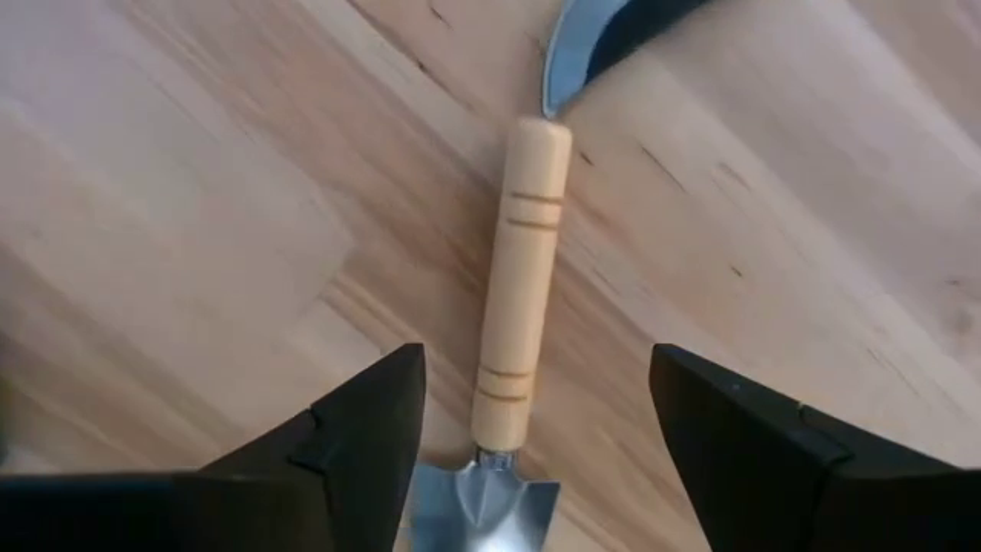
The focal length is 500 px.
How far does the wooden tool handle at [540, 144] sit from the wooden-handled trowel at [482, 511] in centimeters? No need to be exact. 12 centimetres
How long is it, the wooden tool handle at [540, 144] in centimeters? No need to be exact. 10 centimetres
Tell me if the wooden tool handle at [540, 144] would slide into a 4 centimetres opening without touching the sides. yes
Which of the wooden tool handle at [540, 144] and the wooden-handled trowel at [482, 511] is the camera farther from? the wooden-handled trowel
